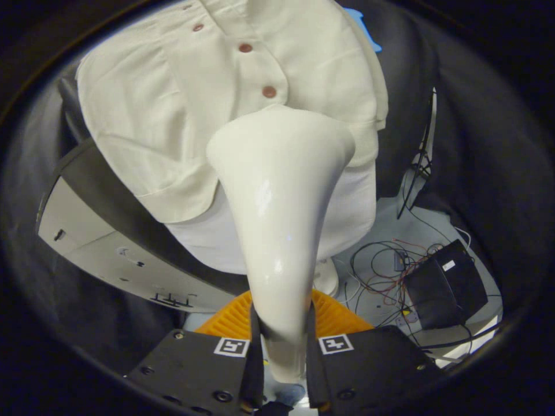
point-to-point distance the cream shirt at column 211, row 121–the white dress form at column 355, row 208 (meters): 0.256
d(the surface at column 385, row 236, the surface at column 382, row 156) (meters): 0.585
Distance (the surface at column 215, row 182, the surface at column 148, row 234) (meters): 0.211
nearer the camera, the surface at column 385, row 236 or the white dress form at column 355, row 208: white dress form at column 355, row 208
lens-to-cream shirt at column 211, row 121 distance (meters): 0.180
